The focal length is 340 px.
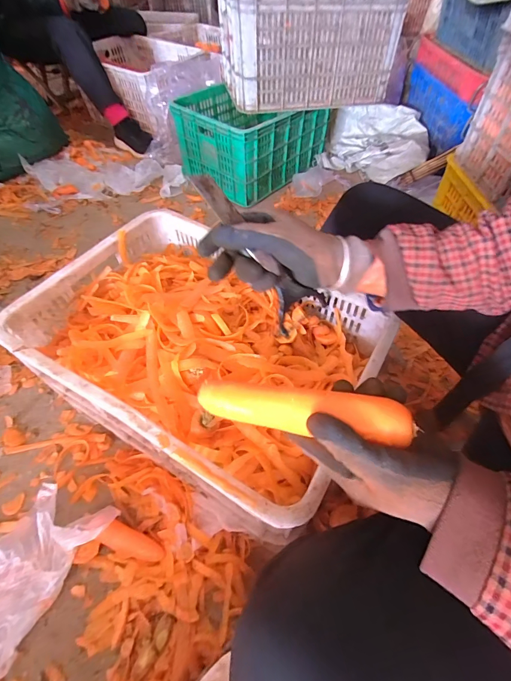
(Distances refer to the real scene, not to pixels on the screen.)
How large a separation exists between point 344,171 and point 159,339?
3.413ft

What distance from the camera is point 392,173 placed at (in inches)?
41.46

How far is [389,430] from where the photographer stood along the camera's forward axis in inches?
10.77

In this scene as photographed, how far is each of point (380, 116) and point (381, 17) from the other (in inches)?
16.94

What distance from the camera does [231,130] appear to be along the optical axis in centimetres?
90.6

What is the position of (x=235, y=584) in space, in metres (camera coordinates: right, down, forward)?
(-0.026, 0.364, 0.593)

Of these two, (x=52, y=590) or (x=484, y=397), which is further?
(x=52, y=590)

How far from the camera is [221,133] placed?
941 mm

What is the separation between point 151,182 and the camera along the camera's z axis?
1.170m

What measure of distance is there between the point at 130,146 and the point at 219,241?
4.290ft

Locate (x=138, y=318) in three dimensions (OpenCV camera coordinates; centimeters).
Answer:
(-17.7, -4.3, 54.1)

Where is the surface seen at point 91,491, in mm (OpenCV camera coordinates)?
(-280, 249, 666)

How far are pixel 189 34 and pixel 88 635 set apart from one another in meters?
2.197

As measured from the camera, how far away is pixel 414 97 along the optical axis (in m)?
1.208

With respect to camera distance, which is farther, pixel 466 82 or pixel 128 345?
pixel 466 82

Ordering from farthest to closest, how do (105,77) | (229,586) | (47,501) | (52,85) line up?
(52,85) > (105,77) > (47,501) > (229,586)

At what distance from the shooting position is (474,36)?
0.914m

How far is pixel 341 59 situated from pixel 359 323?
841 mm

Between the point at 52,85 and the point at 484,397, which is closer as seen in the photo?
the point at 484,397

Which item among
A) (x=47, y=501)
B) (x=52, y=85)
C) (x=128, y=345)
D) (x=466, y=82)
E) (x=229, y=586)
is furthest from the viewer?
(x=52, y=85)

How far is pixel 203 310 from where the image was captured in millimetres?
569

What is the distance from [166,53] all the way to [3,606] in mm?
1933

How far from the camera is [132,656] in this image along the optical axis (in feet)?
1.797
